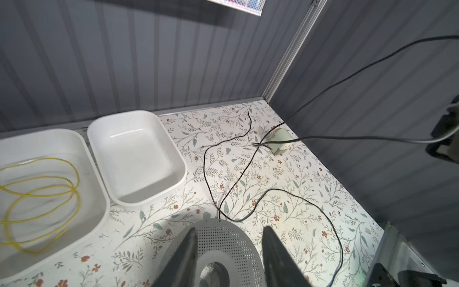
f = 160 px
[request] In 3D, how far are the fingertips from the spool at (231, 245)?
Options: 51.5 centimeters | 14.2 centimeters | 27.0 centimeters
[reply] 27.0 centimeters
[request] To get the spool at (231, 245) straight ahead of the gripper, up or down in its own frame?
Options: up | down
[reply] down
